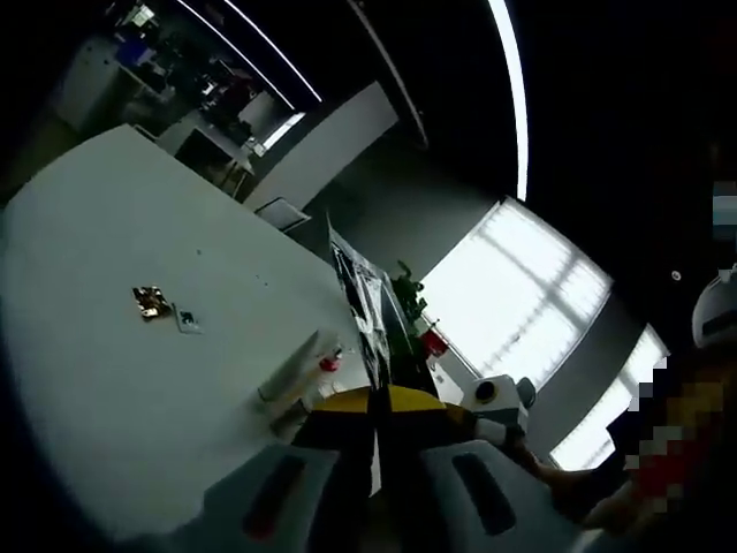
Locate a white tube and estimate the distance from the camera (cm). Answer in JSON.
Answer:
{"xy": [290, 368], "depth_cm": 28.9}

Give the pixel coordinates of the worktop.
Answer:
(104, 380)

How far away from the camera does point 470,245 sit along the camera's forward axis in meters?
2.666

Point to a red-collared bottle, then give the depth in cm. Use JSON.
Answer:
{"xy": [327, 363], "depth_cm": 34.0}

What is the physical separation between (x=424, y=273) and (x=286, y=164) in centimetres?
209.4

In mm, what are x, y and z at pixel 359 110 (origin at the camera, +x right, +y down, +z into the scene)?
(-165, -2075, 2540)

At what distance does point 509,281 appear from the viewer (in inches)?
91.59

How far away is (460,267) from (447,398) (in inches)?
67.28

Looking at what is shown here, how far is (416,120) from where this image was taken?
9.014 ft

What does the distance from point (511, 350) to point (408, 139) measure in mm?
3526

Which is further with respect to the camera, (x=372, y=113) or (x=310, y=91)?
(x=310, y=91)

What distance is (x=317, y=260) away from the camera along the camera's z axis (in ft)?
4.786

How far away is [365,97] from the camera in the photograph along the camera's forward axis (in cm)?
244.6

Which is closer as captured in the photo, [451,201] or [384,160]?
[451,201]

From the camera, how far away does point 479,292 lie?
2445 mm

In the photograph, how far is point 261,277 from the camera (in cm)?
68.1

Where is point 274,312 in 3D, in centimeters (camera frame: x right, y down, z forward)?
(-25.4, 9.7, 58.8)

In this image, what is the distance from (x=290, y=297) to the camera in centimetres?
73.6

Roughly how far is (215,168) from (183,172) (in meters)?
2.701

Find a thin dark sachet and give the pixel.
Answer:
(366, 309)

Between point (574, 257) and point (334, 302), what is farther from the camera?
point (574, 257)
